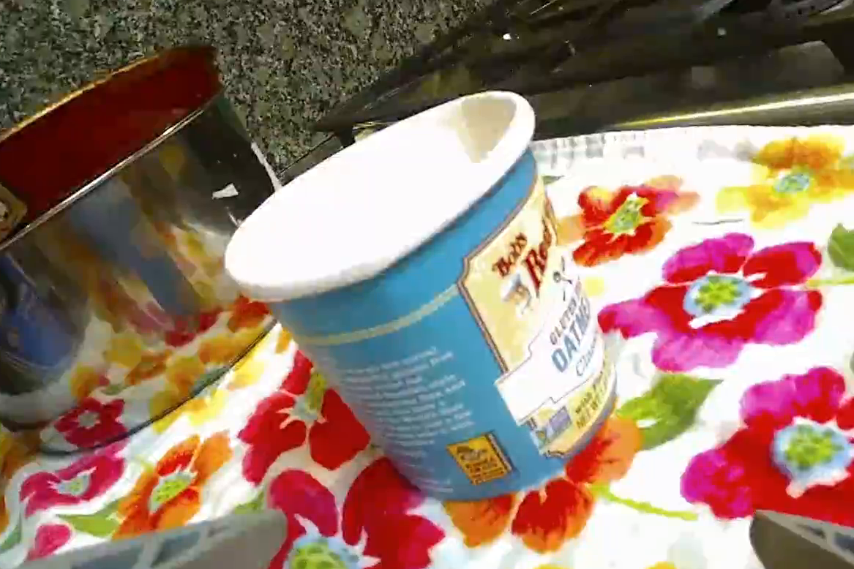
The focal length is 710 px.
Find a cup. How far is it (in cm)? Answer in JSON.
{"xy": [408, 259], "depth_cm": 14.4}
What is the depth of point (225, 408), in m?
0.30
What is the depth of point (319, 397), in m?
0.27
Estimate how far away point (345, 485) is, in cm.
21.8
